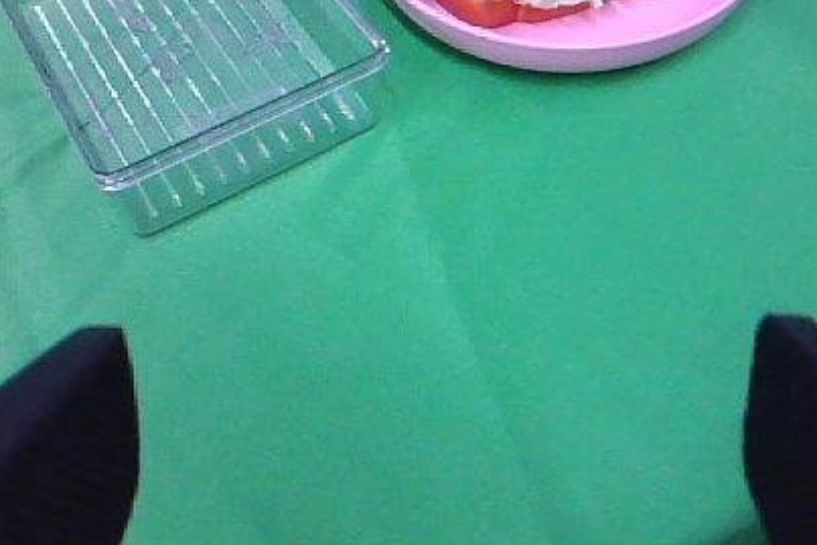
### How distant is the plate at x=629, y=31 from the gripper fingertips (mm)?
396

